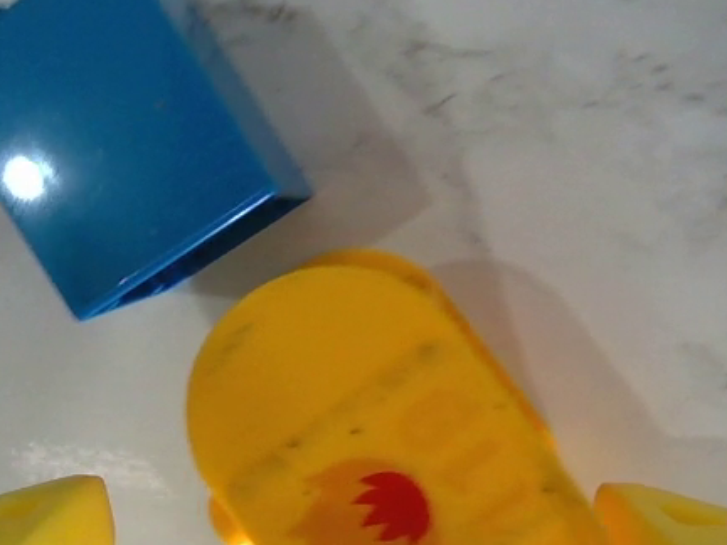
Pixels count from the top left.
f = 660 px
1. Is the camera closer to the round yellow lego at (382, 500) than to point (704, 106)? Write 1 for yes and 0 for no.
1
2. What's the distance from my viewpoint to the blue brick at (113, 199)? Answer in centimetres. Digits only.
8.1
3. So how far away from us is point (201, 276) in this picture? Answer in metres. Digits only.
0.114
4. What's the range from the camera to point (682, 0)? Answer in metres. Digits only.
0.104
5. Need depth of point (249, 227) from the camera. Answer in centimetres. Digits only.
10.8
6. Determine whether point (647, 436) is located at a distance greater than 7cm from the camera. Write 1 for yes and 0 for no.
1
